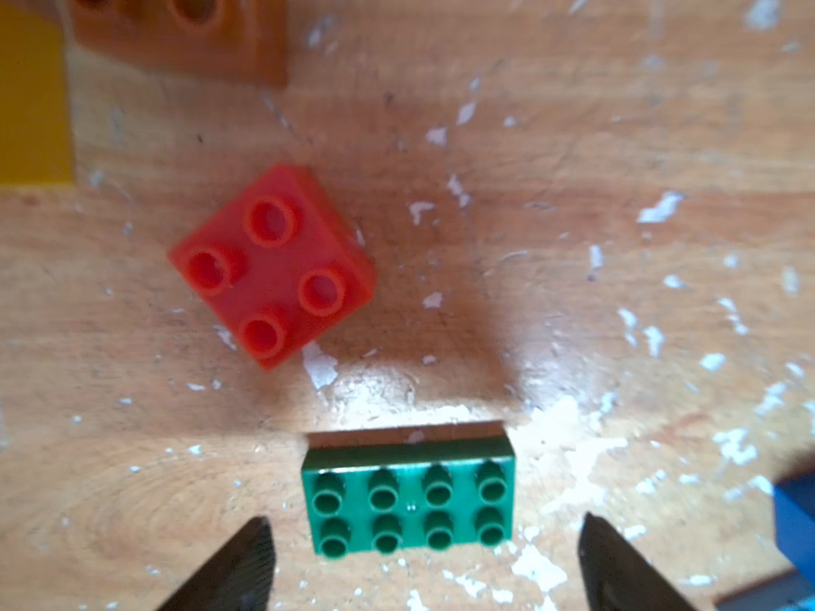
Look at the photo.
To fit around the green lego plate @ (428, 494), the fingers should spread 3.1 cm.
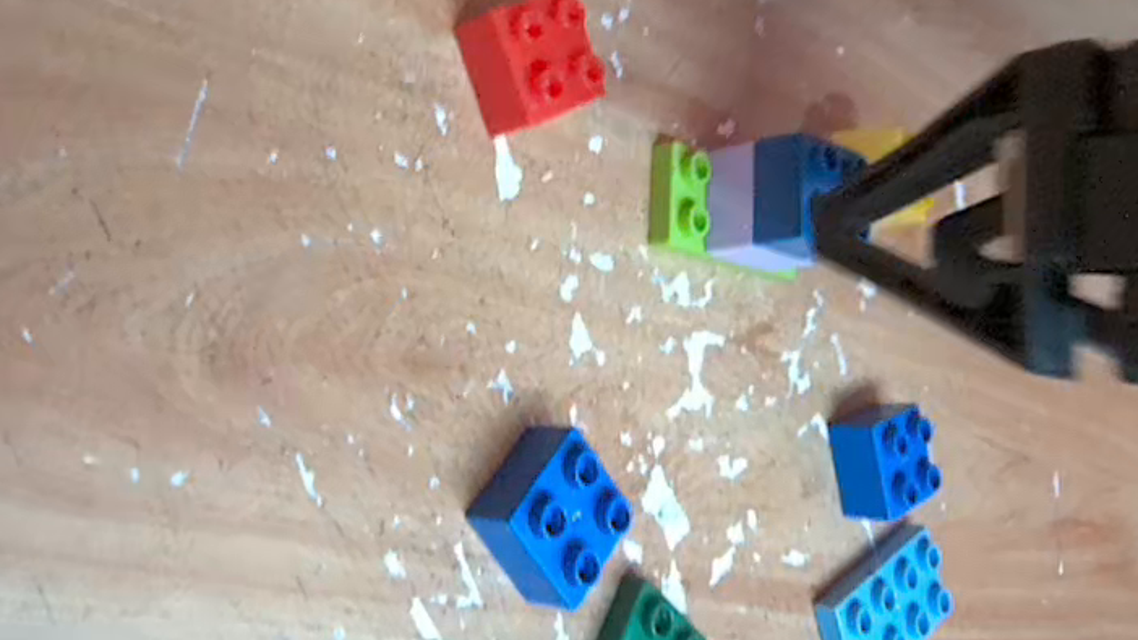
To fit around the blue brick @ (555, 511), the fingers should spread 3.8 cm.
